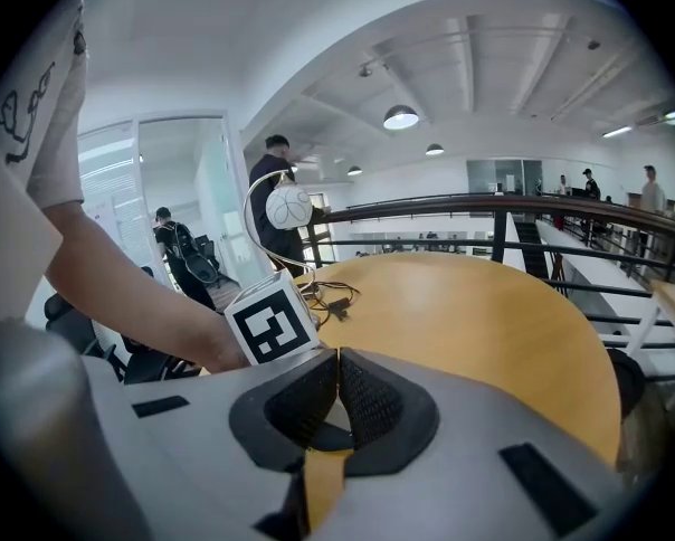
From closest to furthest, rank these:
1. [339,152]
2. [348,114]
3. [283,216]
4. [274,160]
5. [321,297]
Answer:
[283,216] → [321,297] → [274,160] → [348,114] → [339,152]

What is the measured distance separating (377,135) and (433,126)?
1.780 m

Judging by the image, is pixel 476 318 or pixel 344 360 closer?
pixel 344 360

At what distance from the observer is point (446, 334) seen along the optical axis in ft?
0.987

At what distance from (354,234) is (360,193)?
1535 millimetres

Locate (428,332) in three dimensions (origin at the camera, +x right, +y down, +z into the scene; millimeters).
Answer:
(191, 131, 320)

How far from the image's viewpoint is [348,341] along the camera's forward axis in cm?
34.2

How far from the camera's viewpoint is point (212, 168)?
5.352 ft

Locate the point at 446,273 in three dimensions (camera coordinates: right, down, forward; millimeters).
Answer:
(385, 11, 536)

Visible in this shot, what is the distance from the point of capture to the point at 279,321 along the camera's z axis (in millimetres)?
136

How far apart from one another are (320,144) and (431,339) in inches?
217.27

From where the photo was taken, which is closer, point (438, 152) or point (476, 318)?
point (476, 318)

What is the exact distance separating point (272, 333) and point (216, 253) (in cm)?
377.5

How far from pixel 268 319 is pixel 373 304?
1.171 feet

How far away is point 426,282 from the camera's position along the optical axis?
1.673ft

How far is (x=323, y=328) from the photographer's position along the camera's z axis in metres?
0.395

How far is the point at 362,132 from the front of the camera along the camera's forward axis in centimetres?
413.6

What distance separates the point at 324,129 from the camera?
3.698 metres

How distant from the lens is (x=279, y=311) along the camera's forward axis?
137 millimetres

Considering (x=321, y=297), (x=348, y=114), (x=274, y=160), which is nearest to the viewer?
(x=321, y=297)

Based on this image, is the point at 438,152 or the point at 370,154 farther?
the point at 370,154

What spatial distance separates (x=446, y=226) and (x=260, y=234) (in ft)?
18.972

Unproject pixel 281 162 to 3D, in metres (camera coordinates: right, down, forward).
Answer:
(-0.386, -0.736, 1.003)
